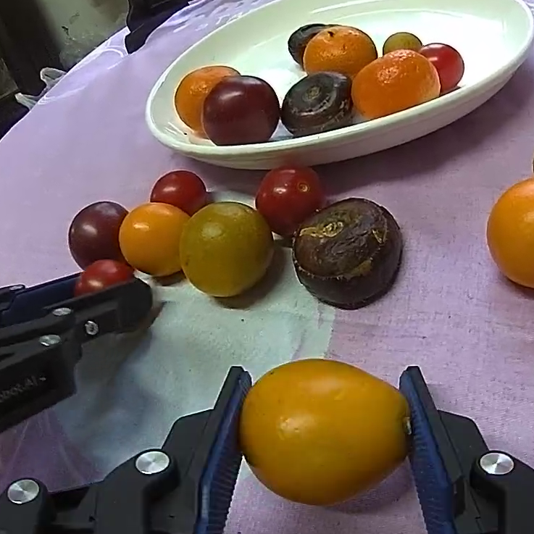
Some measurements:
If a second camera were placed far out along the first camera's view direction, facing back at it, which object would it see as closer, the dark brown fruit at pixel [348, 251] or the yellow-orange oval fruit at pixel [324, 431]?
a) the dark brown fruit
b) the yellow-orange oval fruit
a
Is the dark brown fruit at pixel [348, 251] closer to the left or right edge of the photo?
a) left
b) right
b
Taking x to grow rightward, would the offset dx = x_object - x_centre for the dark brown fruit at pixel [348, 251] be negative or positive?
a) positive
b) negative
a
